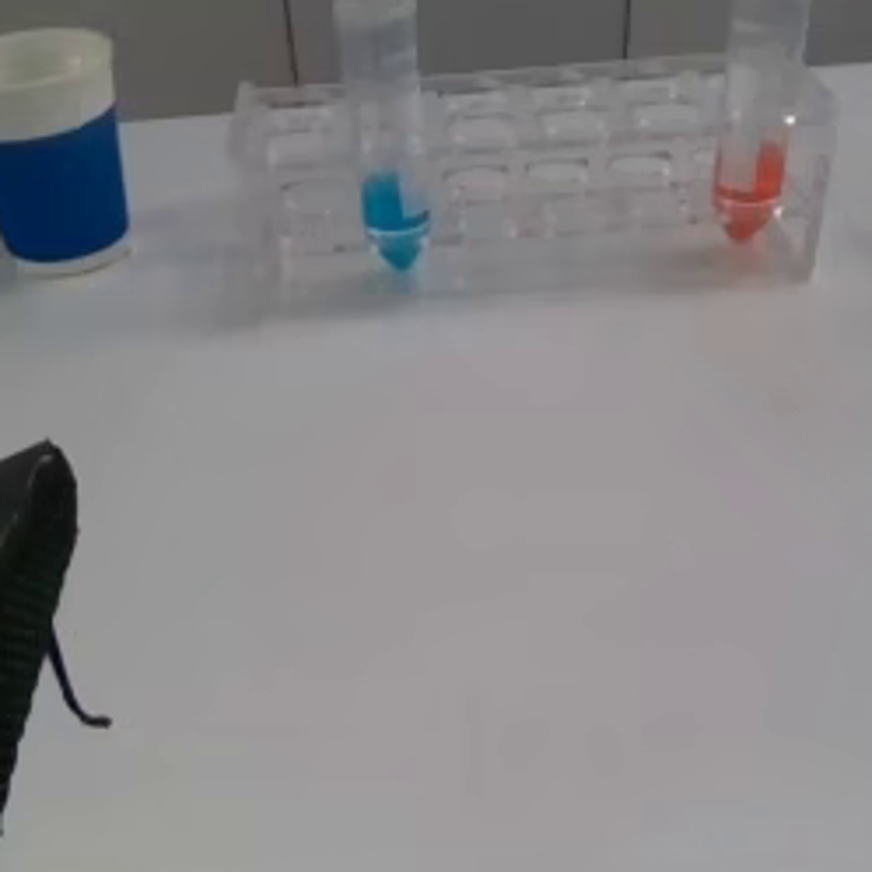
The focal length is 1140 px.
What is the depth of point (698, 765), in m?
0.295
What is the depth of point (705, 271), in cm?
48.1
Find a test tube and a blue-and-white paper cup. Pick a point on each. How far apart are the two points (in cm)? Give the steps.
Test tube: pixel (372, 5), depth ≈ 43.6 cm
Blue-and-white paper cup: pixel (22, 82), depth ≈ 50.8 cm
Difference in the image plane ≈ 16.0 cm
Depth difference = 50.8 − 43.6 = 7.2 cm
Straight-line distance = √(difference in the image plane² + depth difference²) = √(16.0² + 7.2²) = 17.5 cm
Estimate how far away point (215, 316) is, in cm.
48.6
